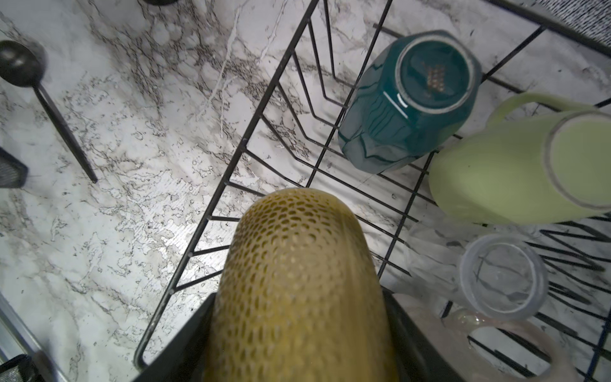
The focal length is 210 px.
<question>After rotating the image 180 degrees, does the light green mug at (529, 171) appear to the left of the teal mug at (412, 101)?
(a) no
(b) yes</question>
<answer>b</answer>
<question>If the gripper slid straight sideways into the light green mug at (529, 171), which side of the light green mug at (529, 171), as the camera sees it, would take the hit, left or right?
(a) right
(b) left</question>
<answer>b</answer>
